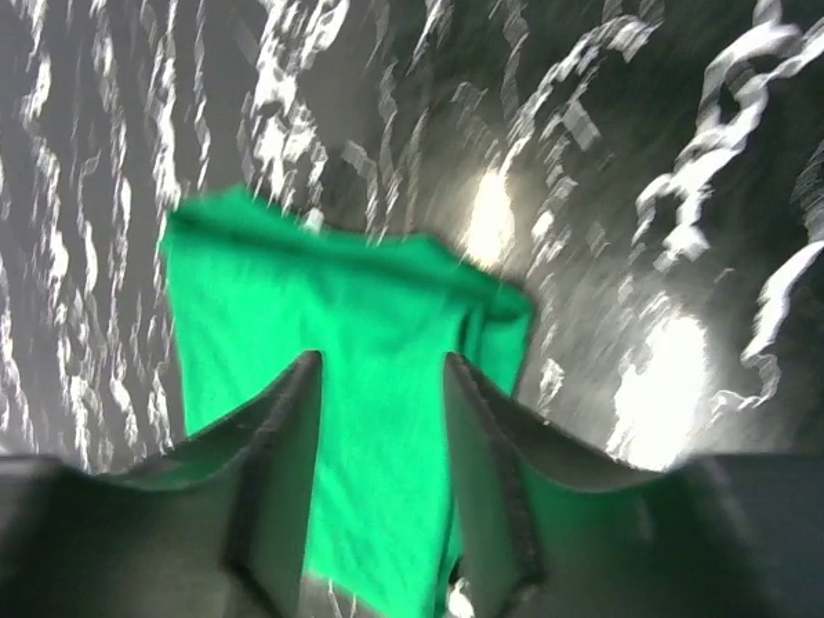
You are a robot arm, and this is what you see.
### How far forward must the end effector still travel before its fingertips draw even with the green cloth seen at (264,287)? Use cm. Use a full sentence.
In the pointing direction, the distance still to close between the jaws and the green cloth seen at (264,287) is 12cm.

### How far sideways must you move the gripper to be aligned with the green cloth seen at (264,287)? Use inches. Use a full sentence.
For the fingers to line up with the green cloth seen at (264,287), the hand should shift 3in left.

